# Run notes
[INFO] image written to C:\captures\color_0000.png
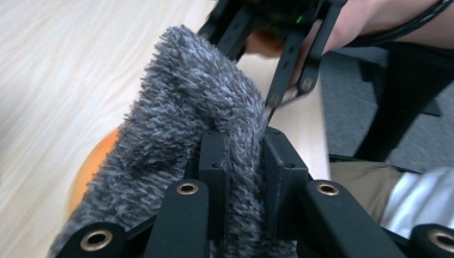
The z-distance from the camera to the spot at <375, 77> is 1381 mm.
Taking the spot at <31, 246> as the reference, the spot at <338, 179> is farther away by 161 mm.
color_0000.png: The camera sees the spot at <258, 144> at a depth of 93 mm.
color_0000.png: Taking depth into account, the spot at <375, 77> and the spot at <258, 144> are 1524 mm apart.
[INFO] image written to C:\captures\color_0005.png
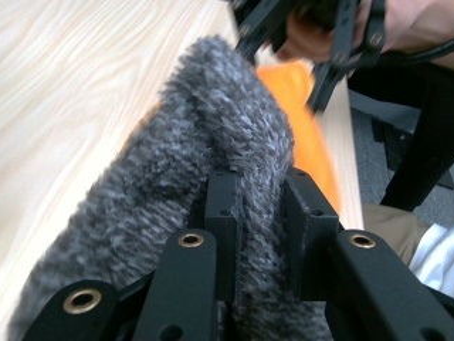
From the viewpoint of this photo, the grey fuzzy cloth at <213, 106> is 88 mm away.
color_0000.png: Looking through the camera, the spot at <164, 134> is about 96 mm away.
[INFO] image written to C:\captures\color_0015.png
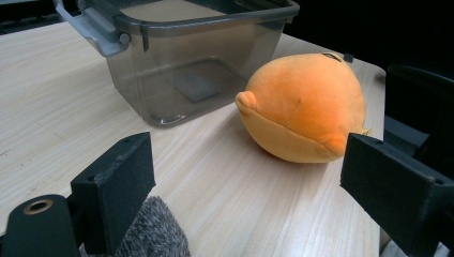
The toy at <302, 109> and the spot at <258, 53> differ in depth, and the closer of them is the toy at <302, 109>.
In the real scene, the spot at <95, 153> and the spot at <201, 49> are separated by 152 mm, point to point.
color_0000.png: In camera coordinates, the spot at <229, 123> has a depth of 94 mm.
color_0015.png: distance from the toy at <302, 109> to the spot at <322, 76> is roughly 39 mm
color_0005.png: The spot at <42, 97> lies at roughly 260 mm from the camera.
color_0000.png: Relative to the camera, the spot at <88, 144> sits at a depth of 264 mm.
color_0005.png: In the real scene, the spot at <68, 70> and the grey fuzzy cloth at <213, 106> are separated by 258 mm, point to point.
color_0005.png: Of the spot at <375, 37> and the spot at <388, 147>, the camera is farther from the spot at <388, 147>.
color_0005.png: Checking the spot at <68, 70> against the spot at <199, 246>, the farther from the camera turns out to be the spot at <68, 70>.
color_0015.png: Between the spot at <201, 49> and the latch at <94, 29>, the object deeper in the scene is the spot at <201, 49>.
